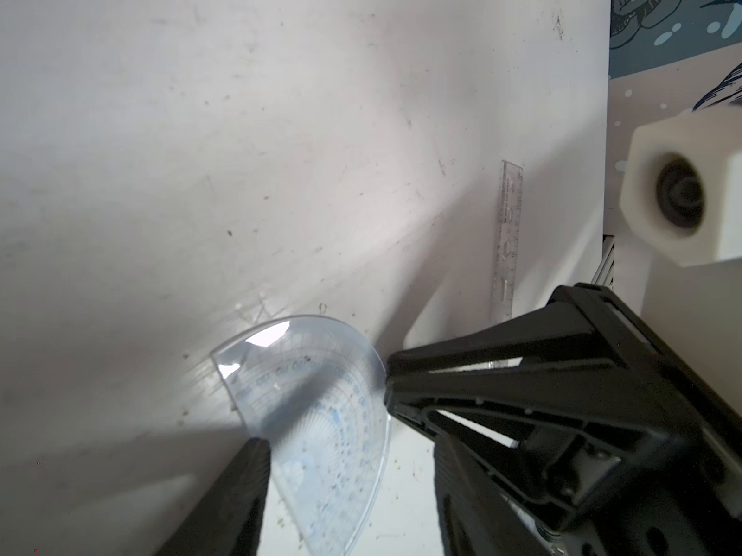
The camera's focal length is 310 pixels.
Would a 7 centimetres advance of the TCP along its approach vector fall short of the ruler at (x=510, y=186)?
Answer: Yes
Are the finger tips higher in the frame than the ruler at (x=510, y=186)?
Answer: No
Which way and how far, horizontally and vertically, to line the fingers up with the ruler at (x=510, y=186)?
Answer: Right 10.6 centimetres, then up 4.2 centimetres
